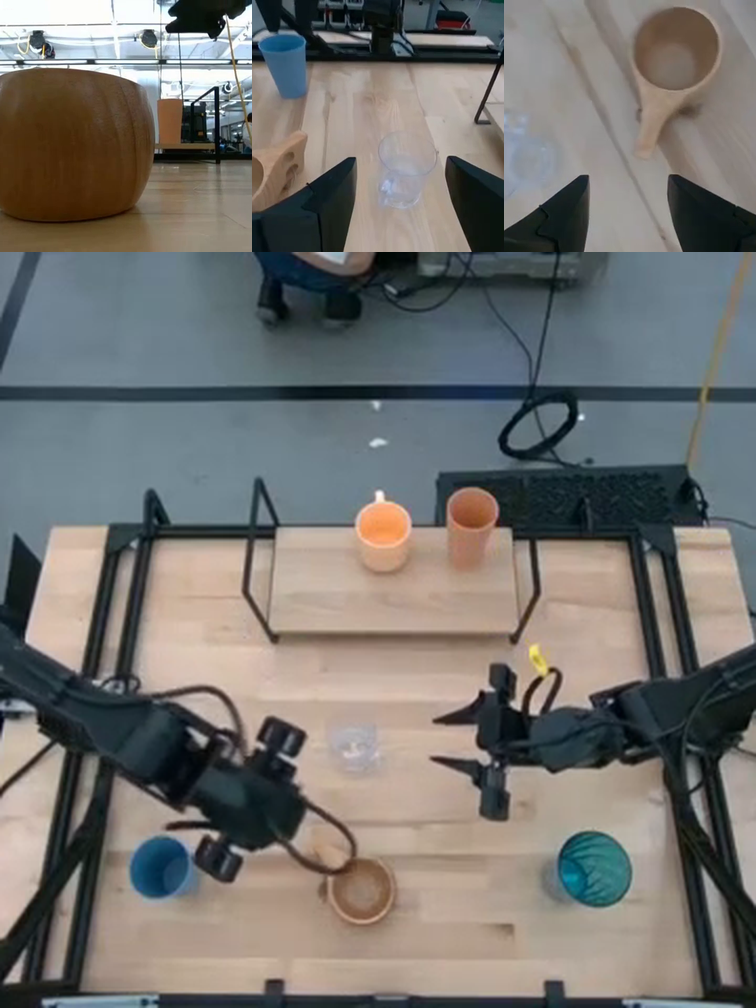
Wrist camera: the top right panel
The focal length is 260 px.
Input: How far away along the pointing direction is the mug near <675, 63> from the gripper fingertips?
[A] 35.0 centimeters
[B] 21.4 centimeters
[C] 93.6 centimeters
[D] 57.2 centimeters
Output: [B] 21.4 centimeters
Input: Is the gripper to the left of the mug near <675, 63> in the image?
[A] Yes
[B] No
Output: [A] Yes
